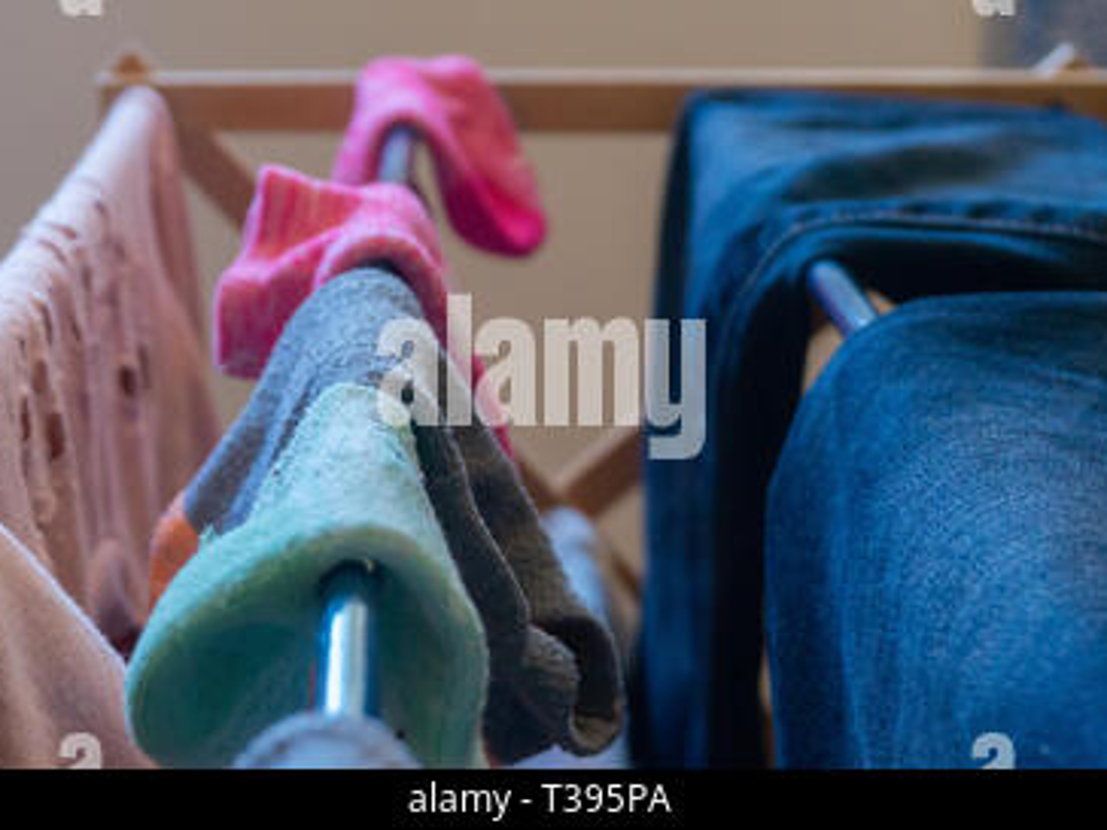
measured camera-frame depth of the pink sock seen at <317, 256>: 71 cm
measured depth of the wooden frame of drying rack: 109 cm
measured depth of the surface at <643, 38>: 138 cm
